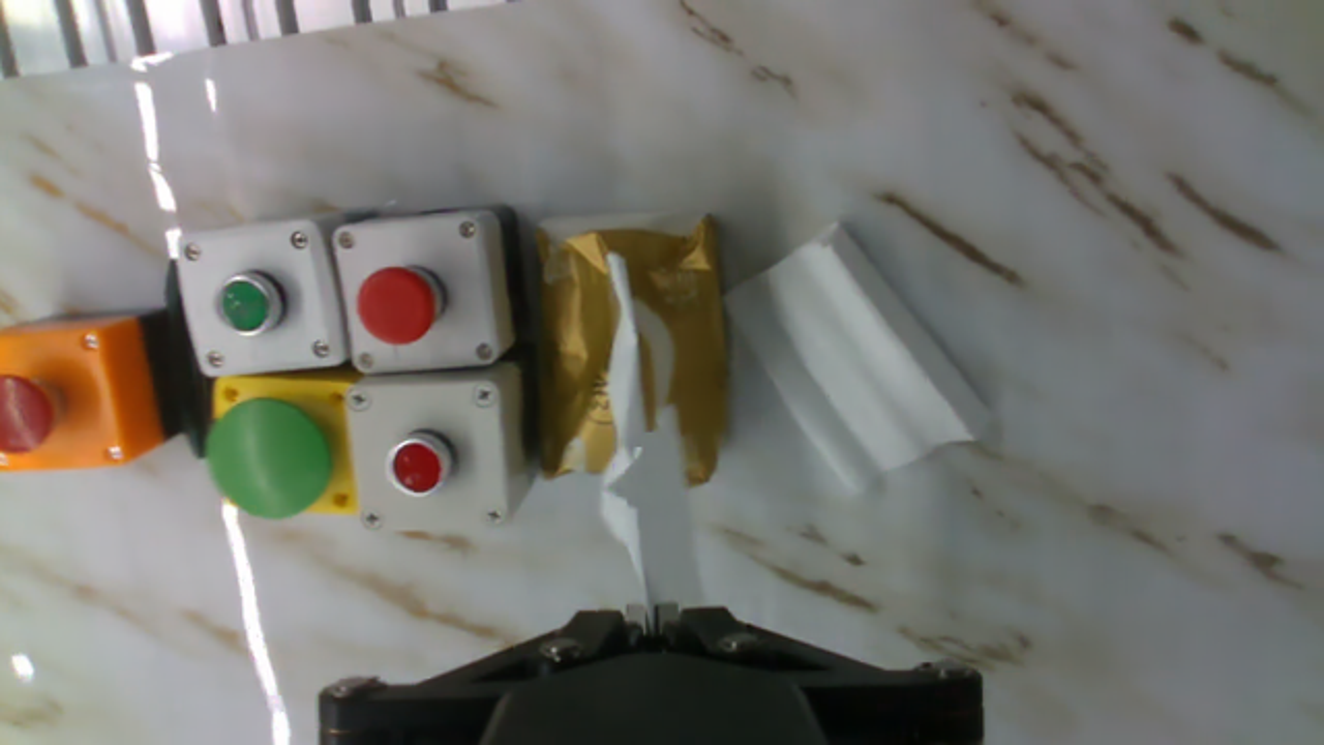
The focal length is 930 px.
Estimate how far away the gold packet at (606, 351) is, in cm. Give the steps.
Physical size ≈ 9.2 cm
Endpoints: (542, 352), (724, 350)
Size in the image = √((724 - 542)² + (352 - 350)²) = 182 px
Depth = focal length × physical size / size in the image = 930 × 9.2 / 182 = 47.0 cm
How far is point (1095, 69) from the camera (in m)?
0.452
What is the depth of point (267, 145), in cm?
49.3
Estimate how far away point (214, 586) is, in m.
0.556
